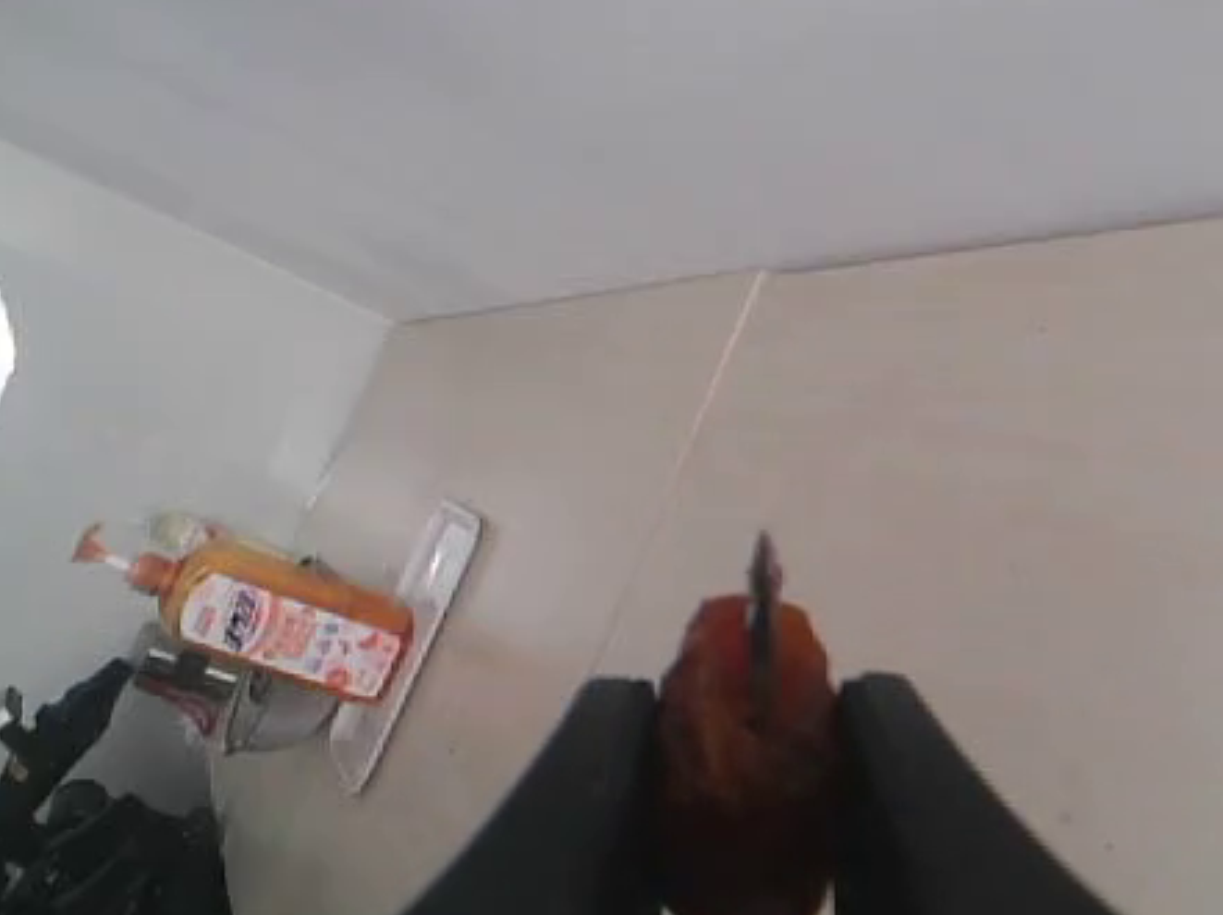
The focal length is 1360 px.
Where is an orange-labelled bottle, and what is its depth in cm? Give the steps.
Position in the image: (234, 603)
Edges: (78, 542), (397, 662)
Apparent size = sqrt((397 - 78)^2 + (662 - 542)^2) = 341 px
Actual size: about 28.6 cm
Depth = focal length * actual size / apparent size = 1360 * 28.6 / 341 = 114.1 cm
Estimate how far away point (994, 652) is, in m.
0.527
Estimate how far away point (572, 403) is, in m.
1.154
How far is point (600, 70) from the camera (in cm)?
66.3
